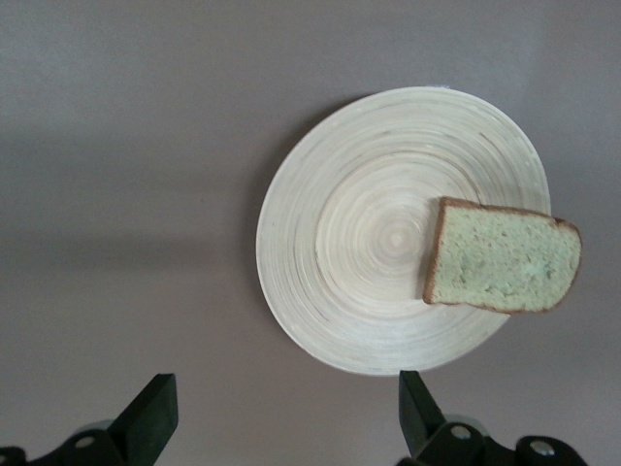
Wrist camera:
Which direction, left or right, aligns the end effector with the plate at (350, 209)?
right
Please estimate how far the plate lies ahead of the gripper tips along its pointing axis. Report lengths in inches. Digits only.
8.9
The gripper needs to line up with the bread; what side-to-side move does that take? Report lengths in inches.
right: 8.0
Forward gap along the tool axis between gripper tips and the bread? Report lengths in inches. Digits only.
8.8
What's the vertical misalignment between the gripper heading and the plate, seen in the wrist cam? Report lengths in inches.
up: 2.8
